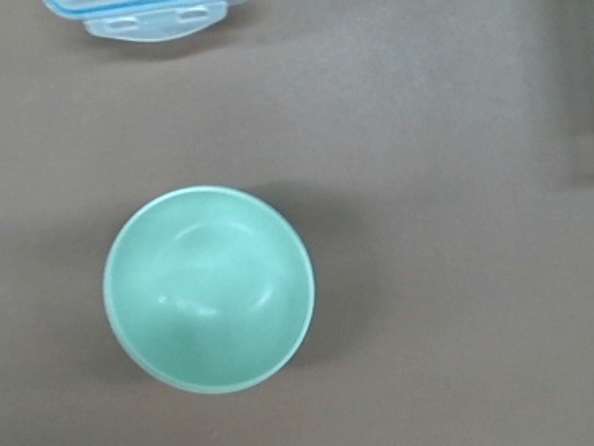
I'm wondering whether the green bowl is less wide than 0.3m.
a. Yes b. No
a
From where this photo was taken, how far away is the green bowl?
a. 0.205m b. 0.301m c. 0.443m d. 0.651m
c
